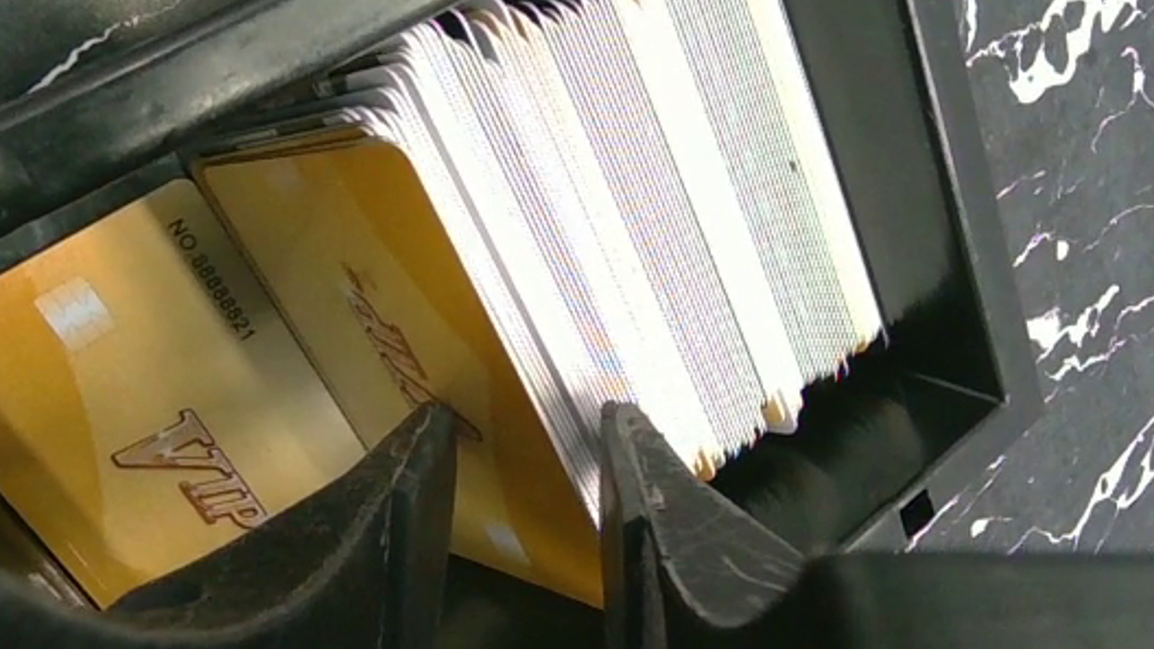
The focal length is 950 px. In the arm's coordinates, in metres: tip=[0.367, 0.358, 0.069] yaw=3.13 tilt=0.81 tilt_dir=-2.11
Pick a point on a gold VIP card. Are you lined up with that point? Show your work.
Gold VIP card: at (110, 374)
Spot straight below the gripper: (522, 421)
Error right in the image ≈ -0.056 m
Error up in the image ≈ 0.005 m
Image right, in the arm's axes = (cos(yaw), sin(yaw)) = (cos(3.13), sin(3.13)) = (-1.000, 0.012)
Image up, in the arm's axes = (-sin(yaw), cos(yaw)) = (-0.012, -1.000)
Move = error right × image right + error up × image up = -0.056 × (-1.000, 0.012) + 0.005 × (-0.012, -1.000) = (0.056, -0.006) m
New position = tip + move = (0.367, 0.358) + (0.056, -0.006) = (0.423, 0.352) m
Length of the move = √(0.056² + (-0.006)²) = 0.056 m
Lined up (within 0.02 m)? 0.056 ≥ 0.02, so no
